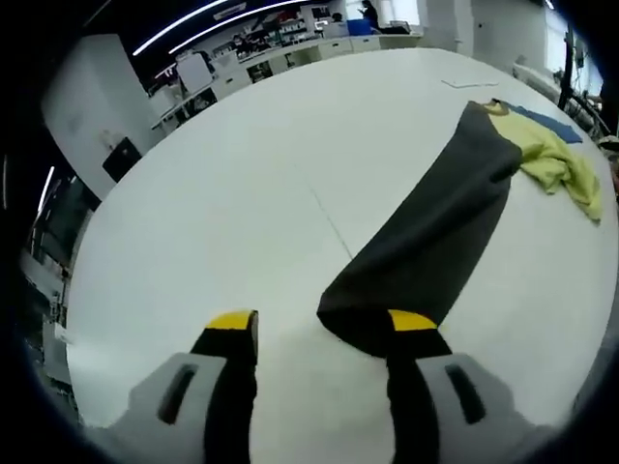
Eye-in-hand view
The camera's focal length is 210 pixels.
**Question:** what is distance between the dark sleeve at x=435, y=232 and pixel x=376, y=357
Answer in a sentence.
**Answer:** I get 112 mm.

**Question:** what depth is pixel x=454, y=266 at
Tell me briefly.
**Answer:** Looks like 139 mm.

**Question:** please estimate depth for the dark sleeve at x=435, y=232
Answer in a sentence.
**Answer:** Its depth is about 156 mm.

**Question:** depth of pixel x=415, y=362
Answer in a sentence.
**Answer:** The camera is 58 mm from pixel x=415, y=362.

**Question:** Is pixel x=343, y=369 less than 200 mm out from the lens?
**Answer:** yep

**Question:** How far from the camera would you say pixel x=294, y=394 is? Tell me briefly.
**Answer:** Maybe 114 mm.

